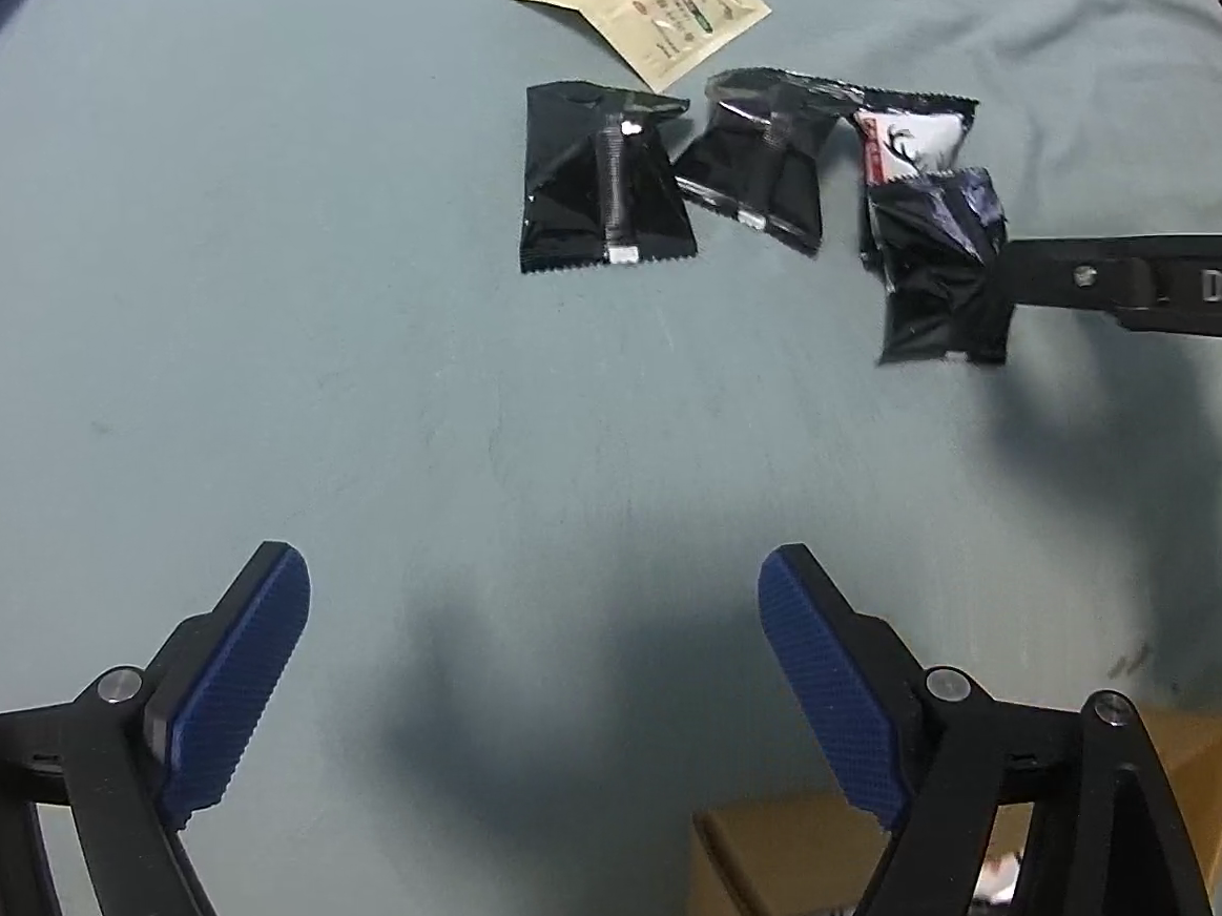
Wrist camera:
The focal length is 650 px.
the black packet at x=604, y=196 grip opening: 48 millimetres
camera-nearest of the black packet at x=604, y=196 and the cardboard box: the cardboard box
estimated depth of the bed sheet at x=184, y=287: 217 millimetres
